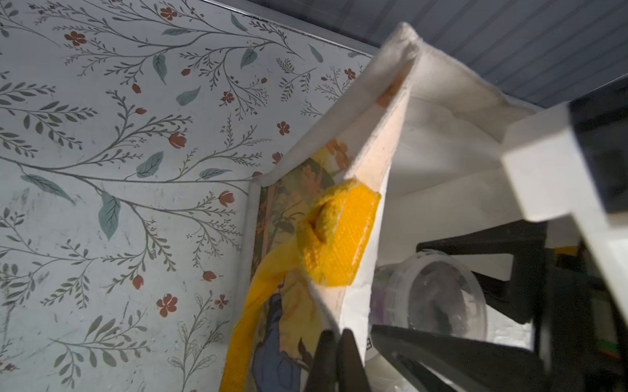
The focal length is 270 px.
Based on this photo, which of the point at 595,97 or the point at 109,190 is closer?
the point at 595,97

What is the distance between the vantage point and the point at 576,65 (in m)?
0.515

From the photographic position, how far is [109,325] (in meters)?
0.242

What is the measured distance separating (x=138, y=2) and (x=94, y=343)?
12.73 inches

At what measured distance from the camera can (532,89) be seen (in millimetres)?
591

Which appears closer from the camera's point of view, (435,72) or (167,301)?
(435,72)

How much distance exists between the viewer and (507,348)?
0.329 feet

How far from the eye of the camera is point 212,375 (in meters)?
0.260

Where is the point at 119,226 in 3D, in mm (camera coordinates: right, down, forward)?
(-174, 25, 260)

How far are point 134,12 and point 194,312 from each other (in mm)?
306

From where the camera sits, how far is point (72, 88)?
0.892 feet

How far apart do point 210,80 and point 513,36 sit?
510 mm

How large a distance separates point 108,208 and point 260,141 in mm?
158

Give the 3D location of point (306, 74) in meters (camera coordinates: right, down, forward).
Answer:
(-0.008, -0.161, 0.380)

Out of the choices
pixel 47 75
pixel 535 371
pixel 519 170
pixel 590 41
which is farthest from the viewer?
pixel 590 41

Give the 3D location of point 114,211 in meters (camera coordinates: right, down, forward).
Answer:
(-0.180, 0.013, 0.261)

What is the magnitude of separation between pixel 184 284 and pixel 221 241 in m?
0.048

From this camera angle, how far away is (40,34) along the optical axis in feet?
0.892

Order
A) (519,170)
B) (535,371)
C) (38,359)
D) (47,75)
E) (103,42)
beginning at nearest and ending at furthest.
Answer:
(519,170) < (535,371) < (38,359) < (47,75) < (103,42)

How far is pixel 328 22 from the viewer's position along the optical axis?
16.93 inches

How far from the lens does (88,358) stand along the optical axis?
0.765ft

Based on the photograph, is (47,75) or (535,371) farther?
(47,75)

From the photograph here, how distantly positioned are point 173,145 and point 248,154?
7.5 cm
